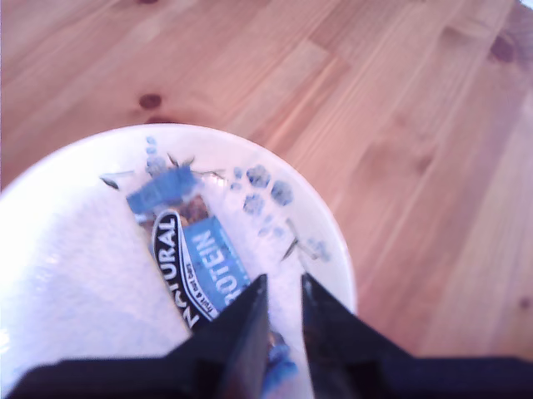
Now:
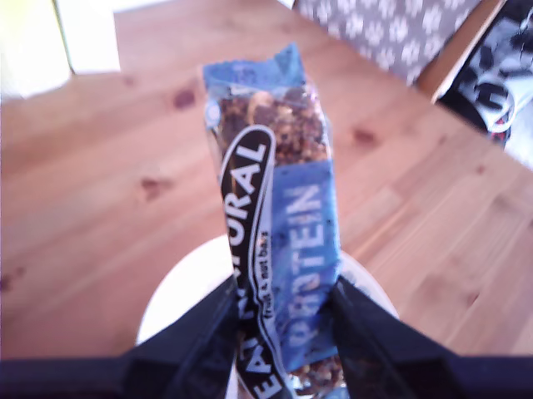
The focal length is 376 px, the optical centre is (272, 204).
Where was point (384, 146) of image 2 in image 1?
out of view
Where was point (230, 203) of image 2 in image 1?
moved
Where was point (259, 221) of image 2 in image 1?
moved
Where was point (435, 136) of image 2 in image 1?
out of view
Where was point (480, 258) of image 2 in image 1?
[432, 110]
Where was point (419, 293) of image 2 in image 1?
[359, 172]
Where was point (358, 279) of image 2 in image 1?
[272, 174]
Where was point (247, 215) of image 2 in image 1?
moved
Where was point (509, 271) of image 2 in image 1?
[467, 119]
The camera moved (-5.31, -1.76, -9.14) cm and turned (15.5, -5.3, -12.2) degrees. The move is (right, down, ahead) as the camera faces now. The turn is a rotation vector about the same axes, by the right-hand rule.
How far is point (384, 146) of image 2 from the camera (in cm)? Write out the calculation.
Same point in image 1: out of view, so can't triangulate
Depth ≈ 47.0 cm
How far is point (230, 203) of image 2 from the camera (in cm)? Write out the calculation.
Same point in image 1: it moved, so can't triangulate
Depth ≈ 11.2 cm
